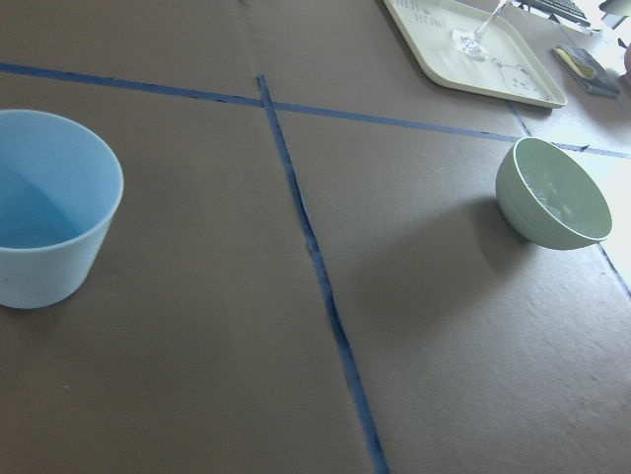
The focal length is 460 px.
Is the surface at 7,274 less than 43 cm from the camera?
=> yes
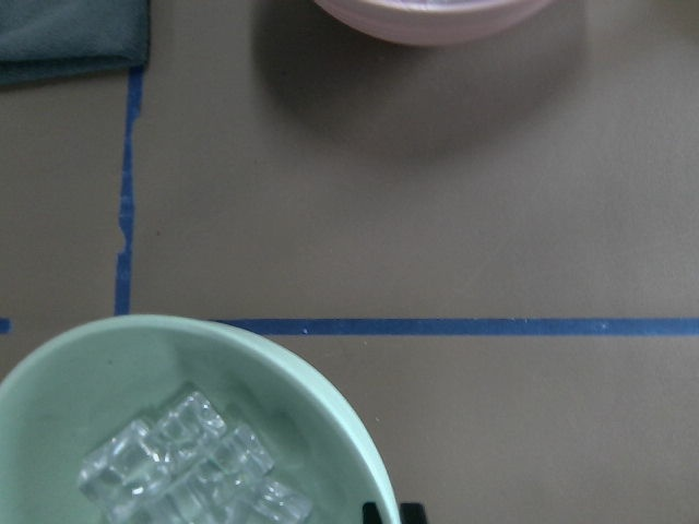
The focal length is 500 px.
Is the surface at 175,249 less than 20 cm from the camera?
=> no
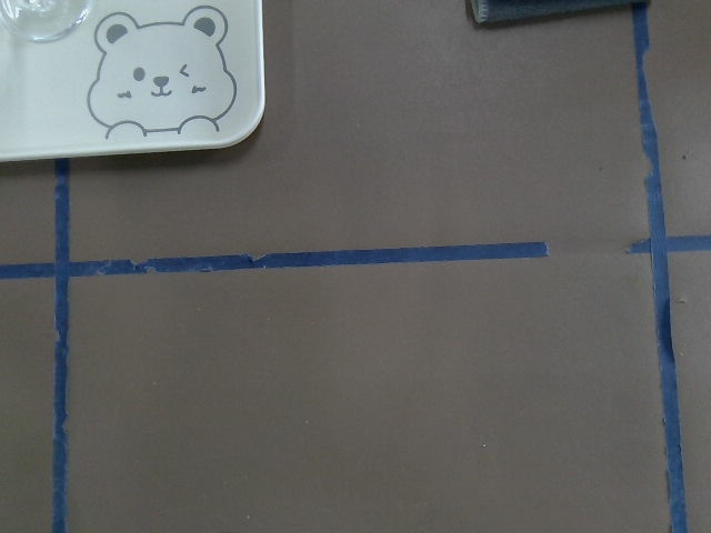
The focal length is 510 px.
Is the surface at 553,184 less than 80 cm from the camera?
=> yes
